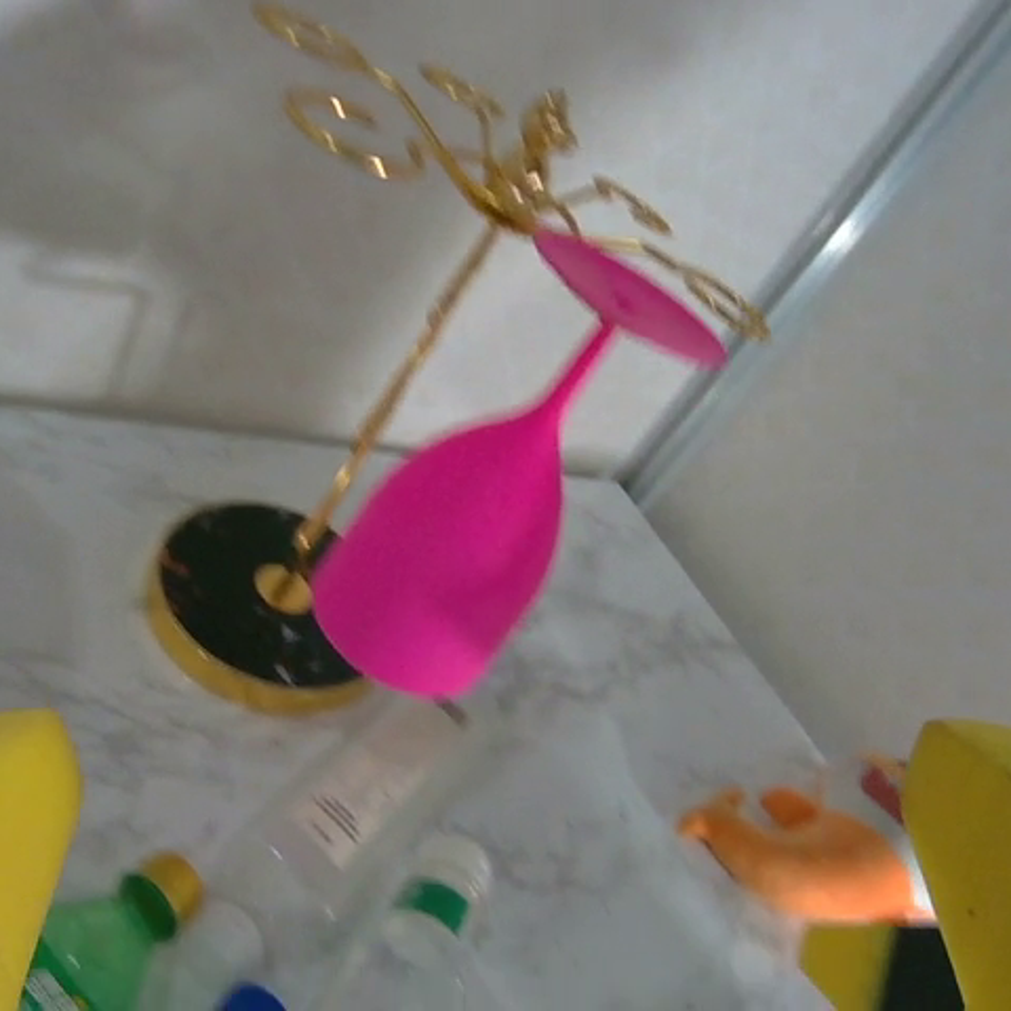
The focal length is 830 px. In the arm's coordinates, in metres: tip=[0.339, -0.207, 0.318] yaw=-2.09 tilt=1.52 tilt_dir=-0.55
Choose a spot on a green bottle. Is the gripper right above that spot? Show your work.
Green bottle: pixel (89, 959)
Where the gripper would land: below the picture
Error right in the picture ≈ -0.019 m
Error up in the picture ≈ 0.082 m
Picture right, in the arm's axes = (cos(yaw), sin(yaw)) = (cos(-2.09), sin(-2.09)) = (-0.496, -0.868)
Picture up, in the arm's axes = (-sin(yaw), cos(yaw)) = (0.868, -0.496)
Move = error right × picture right + error up × picture up = -0.019 × (-0.496, -0.868) + 0.082 × (0.868, -0.496) = (0.081, -0.024) m
Target = tip + move = (0.339, -0.207) + (0.081, -0.024) = (0.420, -0.231) m
Length of the move = √(0.081² + (-0.024)²) = 0.084 m
Lined up (within 0.02 m)? 0.084 ≥ 0.02, so no
